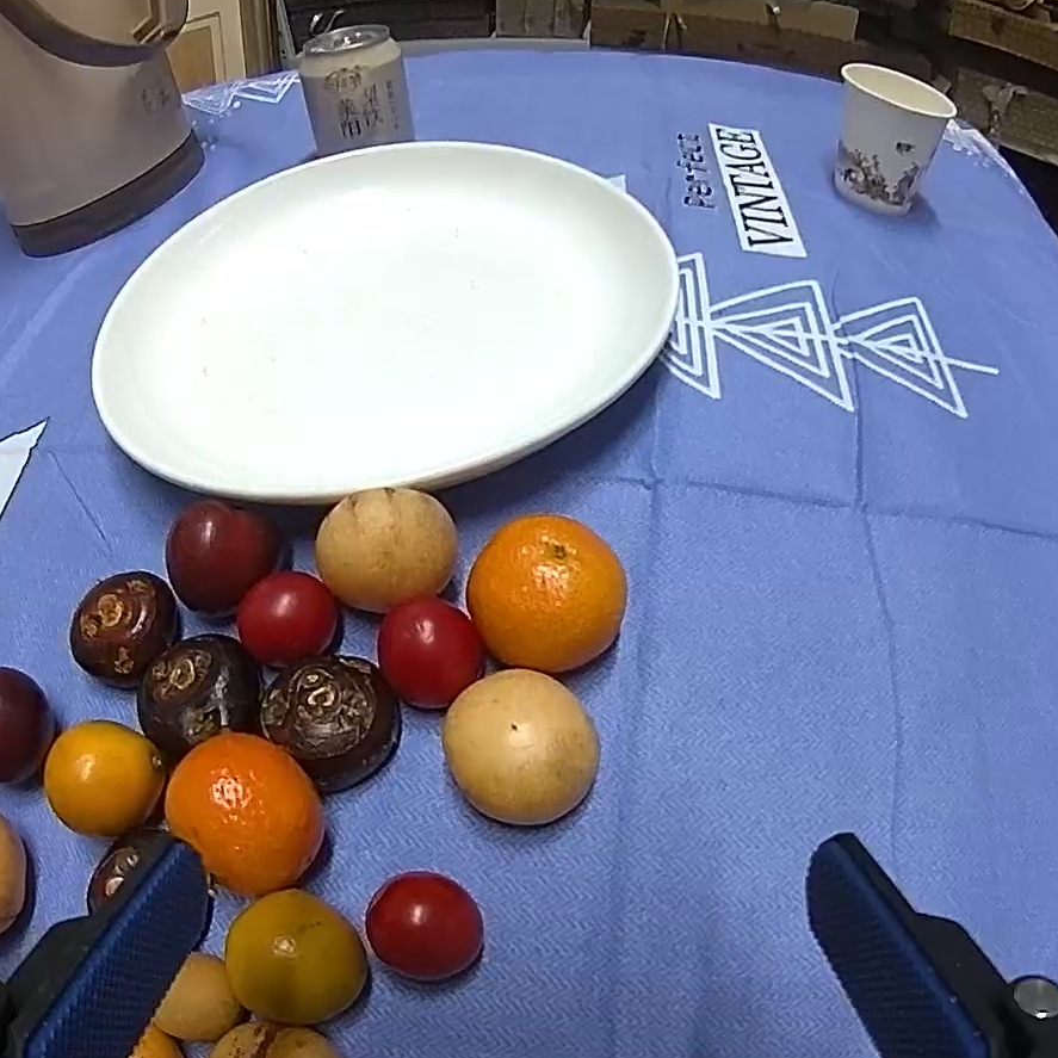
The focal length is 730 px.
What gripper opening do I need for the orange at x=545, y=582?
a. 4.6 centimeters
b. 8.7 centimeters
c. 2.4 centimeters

a

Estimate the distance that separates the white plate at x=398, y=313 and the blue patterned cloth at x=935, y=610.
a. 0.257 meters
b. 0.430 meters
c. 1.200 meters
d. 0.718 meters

a

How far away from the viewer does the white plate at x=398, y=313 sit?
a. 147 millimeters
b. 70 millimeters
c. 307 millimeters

c

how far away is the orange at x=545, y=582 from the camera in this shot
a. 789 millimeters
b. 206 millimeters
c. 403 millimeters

b

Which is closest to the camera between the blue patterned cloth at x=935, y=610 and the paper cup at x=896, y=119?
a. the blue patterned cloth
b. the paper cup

a

